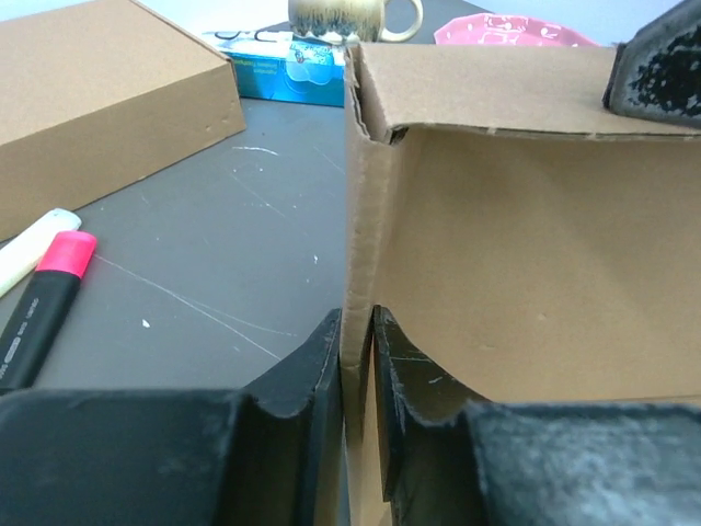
- pixel (401, 351) camera distance: 10.3 cm
- pixel (652, 346) camera distance: 16.5 cm
- pixel (681, 121) camera distance: 7.0 cm
